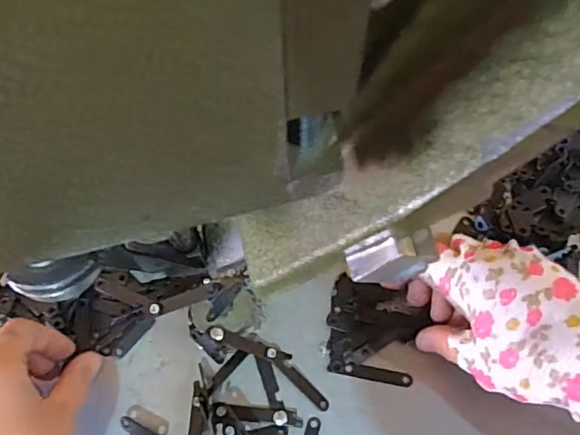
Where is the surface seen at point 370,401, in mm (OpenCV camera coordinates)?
(51, 116, 336)

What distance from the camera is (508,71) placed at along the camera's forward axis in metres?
0.120

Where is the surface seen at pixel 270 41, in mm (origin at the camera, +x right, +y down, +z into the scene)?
(-3, -26, 78)

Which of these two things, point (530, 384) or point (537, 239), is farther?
point (537, 239)

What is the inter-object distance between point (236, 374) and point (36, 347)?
0.121 m

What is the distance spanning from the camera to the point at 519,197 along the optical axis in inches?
15.12

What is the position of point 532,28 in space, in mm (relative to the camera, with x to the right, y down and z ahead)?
(53, -41, 115)

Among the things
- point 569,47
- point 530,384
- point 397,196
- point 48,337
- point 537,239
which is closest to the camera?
point 569,47

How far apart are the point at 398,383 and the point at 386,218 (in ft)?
0.733

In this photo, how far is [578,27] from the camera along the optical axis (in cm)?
10.7

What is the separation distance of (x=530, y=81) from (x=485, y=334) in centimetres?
18.9

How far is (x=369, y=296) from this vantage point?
35.7cm

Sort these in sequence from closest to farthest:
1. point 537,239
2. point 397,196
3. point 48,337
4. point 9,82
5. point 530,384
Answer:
point 9,82 < point 397,196 < point 530,384 < point 48,337 < point 537,239

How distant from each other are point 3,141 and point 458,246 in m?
0.260

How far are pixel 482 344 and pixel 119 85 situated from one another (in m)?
0.253

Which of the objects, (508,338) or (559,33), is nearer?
(559,33)

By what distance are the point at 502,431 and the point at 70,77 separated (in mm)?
342

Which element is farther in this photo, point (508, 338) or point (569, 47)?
point (508, 338)

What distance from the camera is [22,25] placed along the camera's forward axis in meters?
0.064

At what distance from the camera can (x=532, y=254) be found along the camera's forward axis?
0.288 metres

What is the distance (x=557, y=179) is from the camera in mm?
384

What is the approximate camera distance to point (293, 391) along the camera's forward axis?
0.339m

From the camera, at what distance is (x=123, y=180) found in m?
0.102
